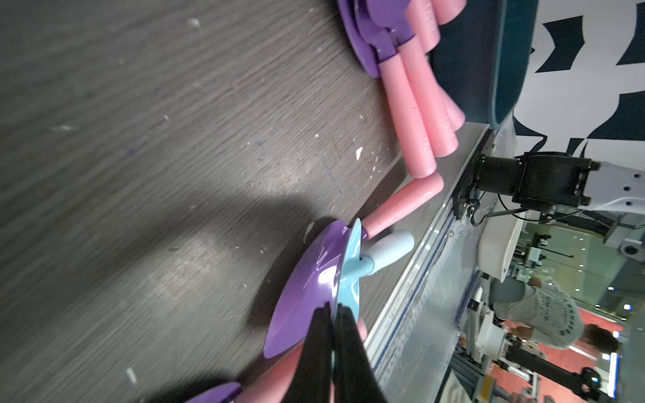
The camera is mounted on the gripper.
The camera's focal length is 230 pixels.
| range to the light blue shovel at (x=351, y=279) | 6.0 inches |
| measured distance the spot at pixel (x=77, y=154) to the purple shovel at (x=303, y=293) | 4.6 inches |
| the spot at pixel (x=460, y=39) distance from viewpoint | 8.5 inches |
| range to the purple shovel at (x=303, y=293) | 5.4 inches |
